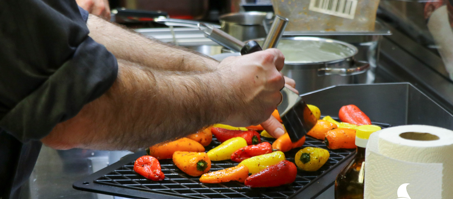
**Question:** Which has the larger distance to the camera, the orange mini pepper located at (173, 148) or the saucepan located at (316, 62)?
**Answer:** The farther one is the saucepan.

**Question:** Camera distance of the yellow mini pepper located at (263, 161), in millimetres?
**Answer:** Somewhere near 927 millimetres.

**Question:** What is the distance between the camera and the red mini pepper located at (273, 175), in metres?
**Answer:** Around 0.864 metres.

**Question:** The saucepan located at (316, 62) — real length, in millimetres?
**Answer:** It comes to about 300 millimetres.

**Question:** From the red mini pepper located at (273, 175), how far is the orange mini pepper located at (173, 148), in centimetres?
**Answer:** Roughly 18.7 centimetres in a straight line.

